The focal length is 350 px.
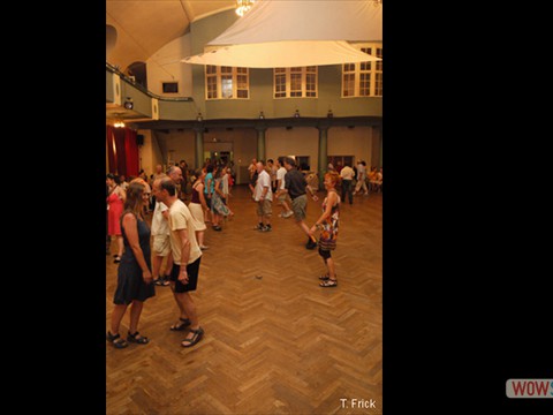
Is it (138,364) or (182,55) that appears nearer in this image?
(138,364)

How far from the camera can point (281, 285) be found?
16.6 feet

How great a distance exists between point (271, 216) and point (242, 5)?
570 centimetres

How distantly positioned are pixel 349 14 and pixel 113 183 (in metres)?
5.04

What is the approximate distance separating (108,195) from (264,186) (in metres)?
3.52

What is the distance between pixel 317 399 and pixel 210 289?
250cm

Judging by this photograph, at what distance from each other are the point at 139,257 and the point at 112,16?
12.8m

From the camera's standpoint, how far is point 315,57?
26.1ft

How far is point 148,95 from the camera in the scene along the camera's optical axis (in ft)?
48.4

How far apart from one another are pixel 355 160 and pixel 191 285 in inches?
719

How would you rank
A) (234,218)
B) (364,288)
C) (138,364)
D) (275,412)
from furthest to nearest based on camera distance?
(234,218) > (364,288) > (138,364) > (275,412)

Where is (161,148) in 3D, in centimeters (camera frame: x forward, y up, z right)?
(2021, 350, -677)

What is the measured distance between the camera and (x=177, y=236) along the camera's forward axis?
328 centimetres

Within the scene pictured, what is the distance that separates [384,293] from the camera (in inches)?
43.7

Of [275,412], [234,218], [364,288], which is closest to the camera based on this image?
[275,412]

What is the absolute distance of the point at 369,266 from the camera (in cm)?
593

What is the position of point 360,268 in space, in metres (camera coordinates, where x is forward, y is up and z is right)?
(5.87, -0.99, 1.35)

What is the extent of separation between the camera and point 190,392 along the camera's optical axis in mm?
2747

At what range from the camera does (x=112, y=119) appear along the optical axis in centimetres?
1434

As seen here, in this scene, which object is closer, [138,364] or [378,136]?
[138,364]

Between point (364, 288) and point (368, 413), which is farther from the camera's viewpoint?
point (364, 288)

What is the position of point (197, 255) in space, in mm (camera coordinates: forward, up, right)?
(3419, -474, -782)

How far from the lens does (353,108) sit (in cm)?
1812
